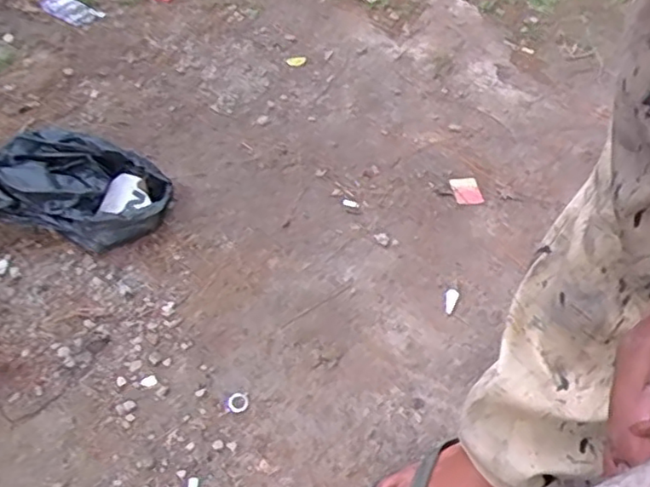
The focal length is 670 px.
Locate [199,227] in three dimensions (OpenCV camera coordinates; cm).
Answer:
(-18.7, -2.4, 100.2)

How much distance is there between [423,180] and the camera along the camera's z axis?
3.595ft

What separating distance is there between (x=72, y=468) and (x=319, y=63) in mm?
899

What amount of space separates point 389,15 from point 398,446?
1037 mm

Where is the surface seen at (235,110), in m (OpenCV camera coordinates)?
(-0.162, -0.242, 1.215)

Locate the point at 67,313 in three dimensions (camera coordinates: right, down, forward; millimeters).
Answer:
(-343, 94, 902)

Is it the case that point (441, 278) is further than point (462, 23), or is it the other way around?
point (462, 23)

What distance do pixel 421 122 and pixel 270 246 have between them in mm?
415

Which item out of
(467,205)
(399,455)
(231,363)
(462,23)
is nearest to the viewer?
(399,455)

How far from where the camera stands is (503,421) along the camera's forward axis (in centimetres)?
65.0

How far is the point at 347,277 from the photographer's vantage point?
0.941 metres

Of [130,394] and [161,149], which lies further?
[161,149]

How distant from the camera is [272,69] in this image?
131.8 cm

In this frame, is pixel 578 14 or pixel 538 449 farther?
pixel 578 14

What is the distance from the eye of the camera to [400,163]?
3.684 feet

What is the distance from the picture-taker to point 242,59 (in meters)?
1.325

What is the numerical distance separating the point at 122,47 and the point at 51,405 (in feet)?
2.624

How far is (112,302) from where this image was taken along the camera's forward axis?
2.989ft

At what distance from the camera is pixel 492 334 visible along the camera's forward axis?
34.49 inches

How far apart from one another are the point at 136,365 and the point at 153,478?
0.154 m

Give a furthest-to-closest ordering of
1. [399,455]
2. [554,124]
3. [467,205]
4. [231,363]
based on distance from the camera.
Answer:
[554,124], [467,205], [231,363], [399,455]

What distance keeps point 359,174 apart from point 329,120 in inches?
5.94

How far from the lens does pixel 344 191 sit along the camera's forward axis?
1071 millimetres
